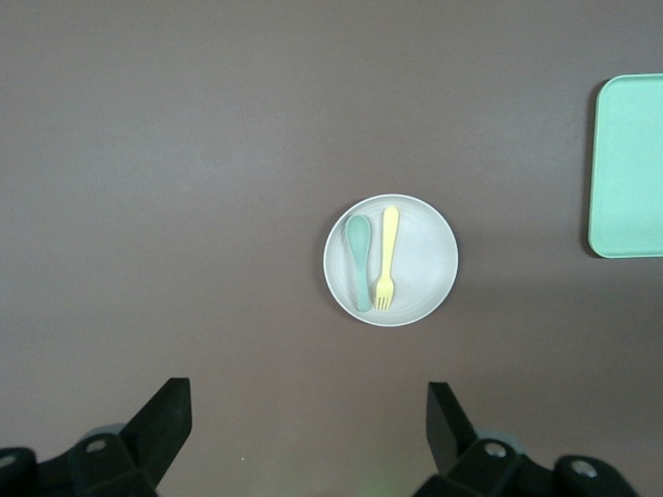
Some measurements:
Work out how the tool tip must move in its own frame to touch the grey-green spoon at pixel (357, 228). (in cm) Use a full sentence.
The fingertips will meet the grey-green spoon at pixel (357, 228) after a gripper-frame move of 4.4 cm to the right, 6.1 cm up and 43.5 cm forward.
